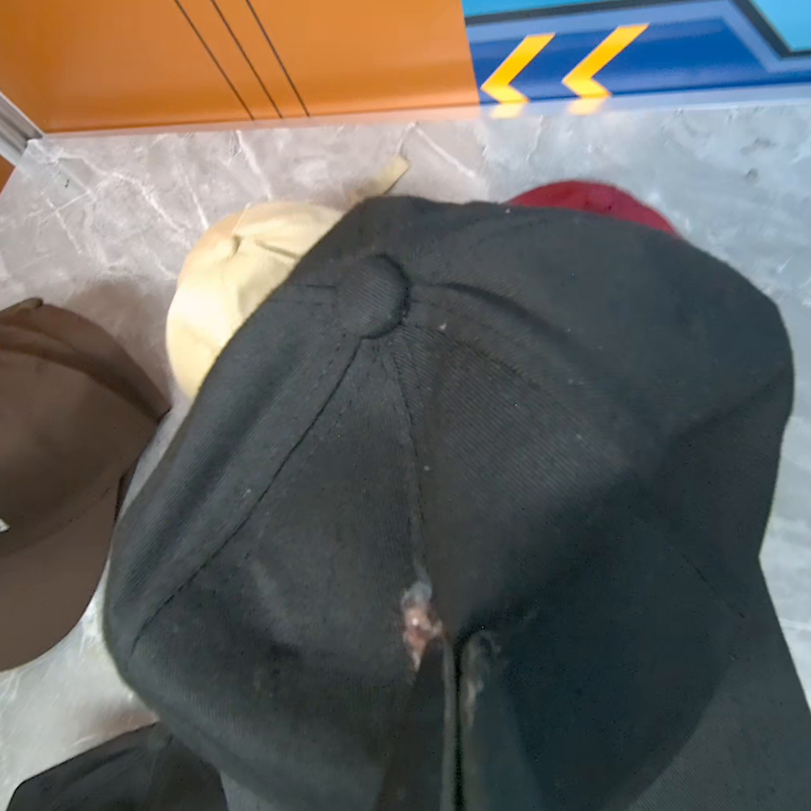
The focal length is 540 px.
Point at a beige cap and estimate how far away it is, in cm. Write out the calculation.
Pixel: (246, 254)
Opposite edges: (168, 352), (291, 202)
Span in pixels = √((291 - 168)² + (352 - 202)²) = 194 px
Real span ≈ 13.0 cm
Depth = focal length × real span / span in pixels = 540 × 13.0 / 194 = 36.2 cm
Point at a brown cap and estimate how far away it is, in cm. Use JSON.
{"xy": [4, 435], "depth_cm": 37.0}
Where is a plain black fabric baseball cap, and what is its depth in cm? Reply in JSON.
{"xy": [440, 614], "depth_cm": 9.0}
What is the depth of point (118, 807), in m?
0.312
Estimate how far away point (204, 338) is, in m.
0.361
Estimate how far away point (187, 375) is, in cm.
38.8
